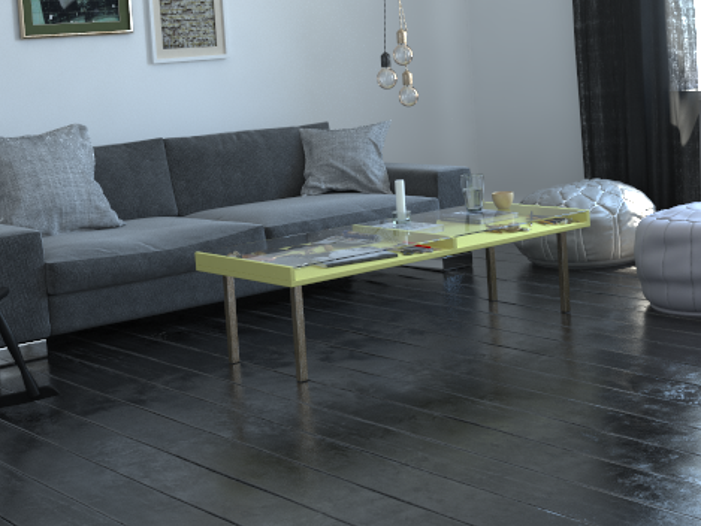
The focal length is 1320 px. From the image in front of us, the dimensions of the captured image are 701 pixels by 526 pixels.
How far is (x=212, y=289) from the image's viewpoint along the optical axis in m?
5.51

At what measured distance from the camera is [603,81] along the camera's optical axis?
6.72 meters

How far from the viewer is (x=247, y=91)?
6.86 m

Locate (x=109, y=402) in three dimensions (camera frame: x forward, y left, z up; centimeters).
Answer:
(440, 76, -44)

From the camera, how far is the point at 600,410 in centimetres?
383

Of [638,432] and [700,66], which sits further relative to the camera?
[700,66]

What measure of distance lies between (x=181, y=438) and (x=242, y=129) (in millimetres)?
3176

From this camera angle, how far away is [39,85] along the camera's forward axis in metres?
6.21

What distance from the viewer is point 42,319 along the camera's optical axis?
5.09 metres

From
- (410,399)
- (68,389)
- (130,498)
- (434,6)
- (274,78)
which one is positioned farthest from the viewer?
(434,6)

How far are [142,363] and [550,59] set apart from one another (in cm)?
332

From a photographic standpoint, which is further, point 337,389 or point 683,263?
point 683,263

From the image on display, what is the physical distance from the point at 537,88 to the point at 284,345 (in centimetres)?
296

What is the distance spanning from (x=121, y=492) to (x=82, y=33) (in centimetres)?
330

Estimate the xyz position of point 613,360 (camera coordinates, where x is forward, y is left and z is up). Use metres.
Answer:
(4.38, -0.88, -0.33)

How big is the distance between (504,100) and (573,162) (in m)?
0.63

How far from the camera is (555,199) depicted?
6056 millimetres

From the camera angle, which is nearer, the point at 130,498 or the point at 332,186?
the point at 130,498

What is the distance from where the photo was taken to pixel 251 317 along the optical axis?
557 centimetres

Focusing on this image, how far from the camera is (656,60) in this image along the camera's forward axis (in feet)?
21.1

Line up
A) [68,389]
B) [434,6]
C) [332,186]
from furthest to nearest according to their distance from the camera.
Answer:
[434,6]
[332,186]
[68,389]

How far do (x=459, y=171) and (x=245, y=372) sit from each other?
78.8 inches

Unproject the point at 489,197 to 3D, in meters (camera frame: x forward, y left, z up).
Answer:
(7.81, -0.83, 0.39)
